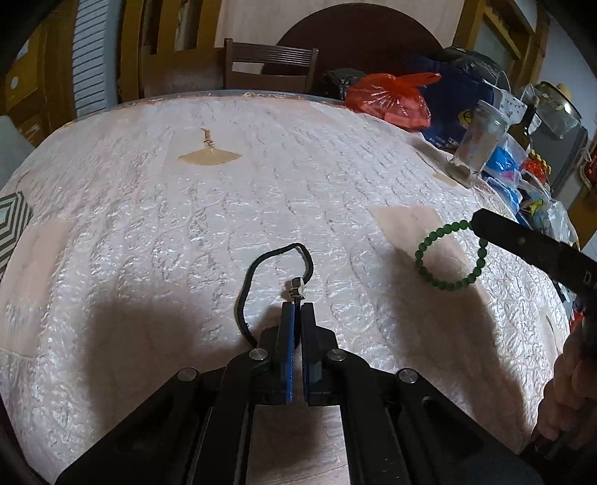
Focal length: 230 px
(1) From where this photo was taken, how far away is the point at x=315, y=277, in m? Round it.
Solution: Somewhere near 0.15 metres.
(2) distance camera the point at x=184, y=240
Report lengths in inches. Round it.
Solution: Somewhere near 6 inches.
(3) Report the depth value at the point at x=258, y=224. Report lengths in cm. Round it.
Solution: I'd estimate 17 centimetres.
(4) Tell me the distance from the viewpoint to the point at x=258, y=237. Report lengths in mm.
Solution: Roughly 165 millimetres from the viewpoint.
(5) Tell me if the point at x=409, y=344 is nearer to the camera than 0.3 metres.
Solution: yes
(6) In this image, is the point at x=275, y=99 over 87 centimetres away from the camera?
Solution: no
